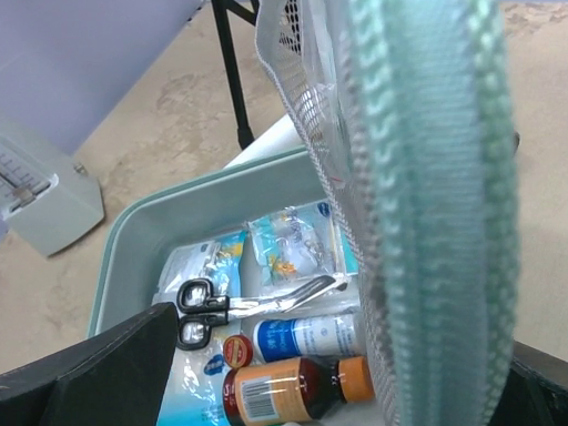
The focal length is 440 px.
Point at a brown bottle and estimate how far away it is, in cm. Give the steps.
Location: (297, 389)
Edge pixels: (291, 359), (302, 421)
Apparent span = sqrt((302 - 291)^2 + (421 - 359)^2) = 63 px
Physical span: about 4.0 cm
Distance = focal length * physical span / apparent span = 440 * 4.0 / 63 = 27.9 cm
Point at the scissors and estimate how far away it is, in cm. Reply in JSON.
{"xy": [206, 310], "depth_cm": 35.6}
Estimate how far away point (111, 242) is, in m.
0.378
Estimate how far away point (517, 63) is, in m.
0.423
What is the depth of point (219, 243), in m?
0.401
